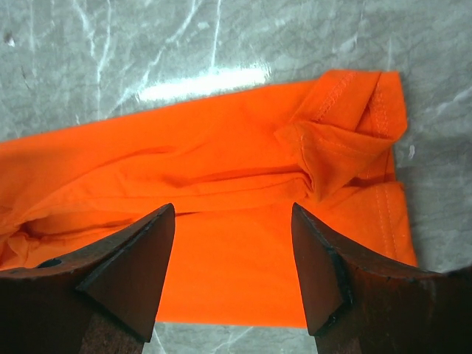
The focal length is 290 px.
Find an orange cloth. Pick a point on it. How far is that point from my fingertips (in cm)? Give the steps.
Where the fingertips would meet: at (231, 211), depth ~ 14.9 cm
Orange cloth: at (233, 158), depth ~ 23.1 cm
Forward = object depth - fingertip depth = 23.1 - 14.9 = 8.2 cm
Right of the fingertips ~ -0.1 cm
Down from the fingertips ~ -3.2 cm
Total distance = sqrt(forward**2 + right**2 + down**2) = sqrt(8.2**2 + (-0.1)**2 + (-3.2)**2) = 8.8 cm
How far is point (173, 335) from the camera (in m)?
0.320
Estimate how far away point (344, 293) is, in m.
0.070
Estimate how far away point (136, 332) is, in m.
0.096
